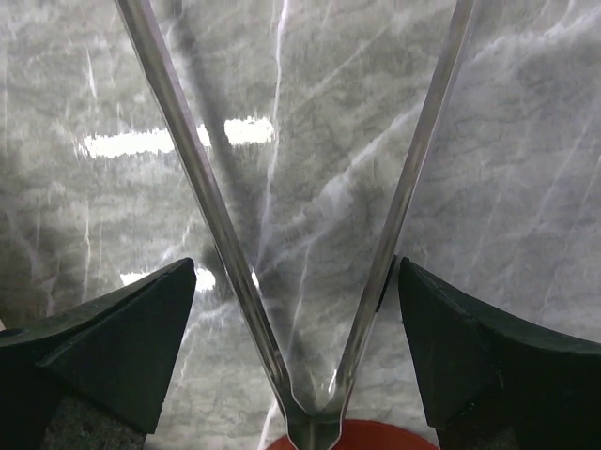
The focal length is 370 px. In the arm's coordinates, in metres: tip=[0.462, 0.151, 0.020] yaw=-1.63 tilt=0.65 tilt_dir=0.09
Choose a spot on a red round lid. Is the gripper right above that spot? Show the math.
Red round lid: pixel (362, 435)
Spot straight below the gripper: (296, 263)
Error right in the picture ~ 0.030 m
Error up in the picture ~ -0.082 m
Picture right, in the arm's axes = (cos(yaw), sin(yaw)) = (cos(-1.63), sin(-1.63)) = (-0.059, -0.998)
Picture up, in the arm's axes = (-sin(yaw), cos(yaw)) = (0.998, -0.059)
Move = error right * picture right + error up * picture up = 0.030 * (-0.059, -0.998) + (-0.082) * (0.998, -0.059) = (-0.084, -0.025) m
Target = tip + move = (0.462, 0.151) + (-0.084, -0.025) = (0.378, 0.126) m
Length of the move = sqrt((-0.084)**2 + (-0.025)**2) = 0.088 m
Lined up (within 0.02 m)? 0.088 >= 0.02, so no
